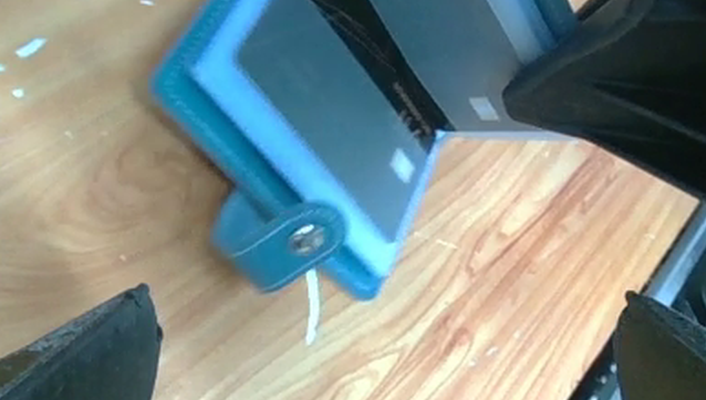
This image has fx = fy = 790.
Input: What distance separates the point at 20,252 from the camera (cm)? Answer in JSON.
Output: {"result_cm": 20.0}
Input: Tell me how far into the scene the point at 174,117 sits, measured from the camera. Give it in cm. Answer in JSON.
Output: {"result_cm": 21.8}
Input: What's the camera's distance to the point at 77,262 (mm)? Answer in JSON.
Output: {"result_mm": 208}
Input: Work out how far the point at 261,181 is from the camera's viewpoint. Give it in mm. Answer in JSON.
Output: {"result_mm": 229}
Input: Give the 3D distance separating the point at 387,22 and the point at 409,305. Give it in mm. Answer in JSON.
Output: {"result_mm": 97}
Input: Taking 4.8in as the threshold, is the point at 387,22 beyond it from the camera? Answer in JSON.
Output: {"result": true}
